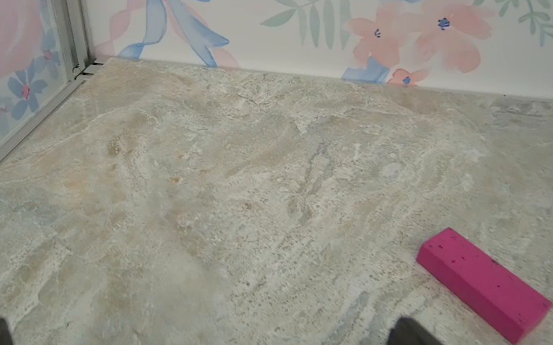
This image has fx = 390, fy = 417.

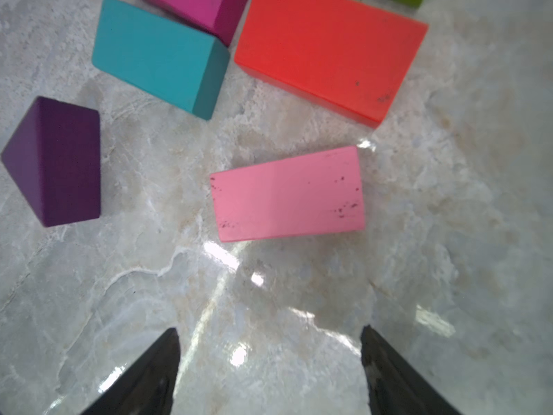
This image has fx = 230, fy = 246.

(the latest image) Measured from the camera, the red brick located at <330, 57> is eighty-one millimetres away.
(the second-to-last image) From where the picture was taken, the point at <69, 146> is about three hundred thirty-nine millimetres away.
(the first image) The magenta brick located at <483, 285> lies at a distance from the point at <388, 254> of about fifty-two millimetres.
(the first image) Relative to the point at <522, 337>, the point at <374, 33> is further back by two hundred twenty millimetres.
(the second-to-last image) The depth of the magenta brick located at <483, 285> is two hundred sixty-two millimetres.
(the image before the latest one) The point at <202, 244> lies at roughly two hundred seventy-five millimetres from the camera.
